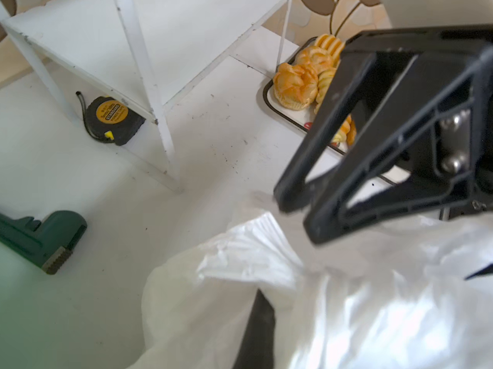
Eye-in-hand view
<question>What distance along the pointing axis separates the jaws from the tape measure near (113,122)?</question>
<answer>Roughly 11.5 inches.</answer>
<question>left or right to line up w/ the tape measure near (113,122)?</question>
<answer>Left.</answer>
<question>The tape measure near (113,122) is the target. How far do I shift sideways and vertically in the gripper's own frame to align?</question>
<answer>Left 9.3 inches, down 1.9 inches.</answer>
